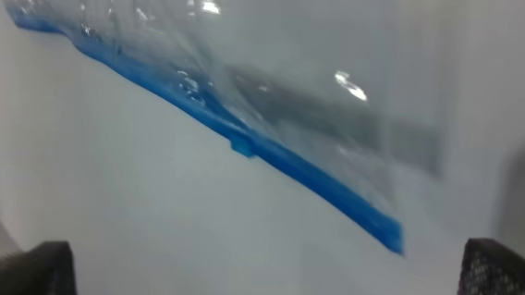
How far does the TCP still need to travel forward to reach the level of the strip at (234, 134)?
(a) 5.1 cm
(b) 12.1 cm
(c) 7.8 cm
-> c
